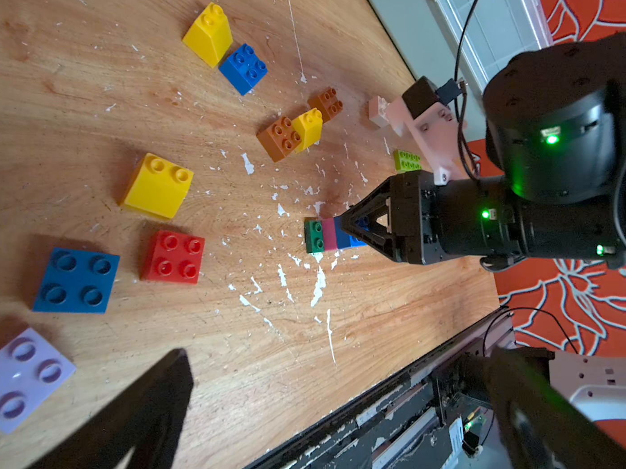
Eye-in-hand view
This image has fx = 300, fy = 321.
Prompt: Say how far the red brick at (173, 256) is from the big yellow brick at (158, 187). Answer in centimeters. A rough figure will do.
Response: 4 centimeters.

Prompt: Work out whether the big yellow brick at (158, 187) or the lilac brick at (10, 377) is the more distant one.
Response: The big yellow brick.

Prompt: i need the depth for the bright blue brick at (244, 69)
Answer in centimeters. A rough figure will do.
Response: 28 centimeters.

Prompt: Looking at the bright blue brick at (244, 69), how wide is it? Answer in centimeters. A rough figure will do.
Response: 4 centimeters.

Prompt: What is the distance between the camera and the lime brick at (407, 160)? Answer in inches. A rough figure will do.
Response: 19 inches.

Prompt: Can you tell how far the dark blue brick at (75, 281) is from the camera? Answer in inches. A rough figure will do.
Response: 7 inches.

